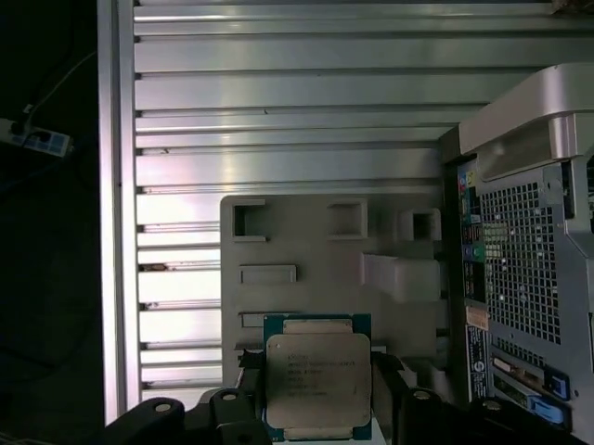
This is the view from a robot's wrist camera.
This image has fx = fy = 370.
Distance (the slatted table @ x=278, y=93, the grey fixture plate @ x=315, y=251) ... 17 centimetres.
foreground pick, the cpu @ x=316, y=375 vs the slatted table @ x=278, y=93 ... The cpu.
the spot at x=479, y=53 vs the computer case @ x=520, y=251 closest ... The computer case @ x=520, y=251.
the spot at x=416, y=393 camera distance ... 11 centimetres.
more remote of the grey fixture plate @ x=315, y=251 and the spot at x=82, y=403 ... The spot at x=82, y=403.
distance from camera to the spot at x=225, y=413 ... 10 centimetres.
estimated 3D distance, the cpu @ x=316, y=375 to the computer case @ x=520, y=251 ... 21 centimetres.
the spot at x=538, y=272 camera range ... 26 centimetres.
